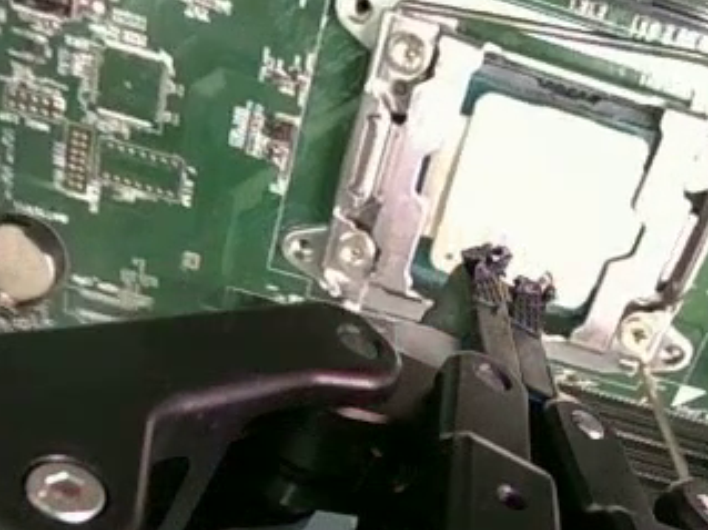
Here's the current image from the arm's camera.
Prompt: what is distance between the surface at column 478, row 233 and the surface at column 678, row 16
(in mm)
Response: 61 mm

Prompt: Which has the larger depth value, the green motherboard at pixel column 134, row 78 or the surface at column 172, row 347?
Response: The green motherboard at pixel column 134, row 78

Prompt: please estimate depth for the surface at column 478, row 233
(in mm)
Response: 198 mm

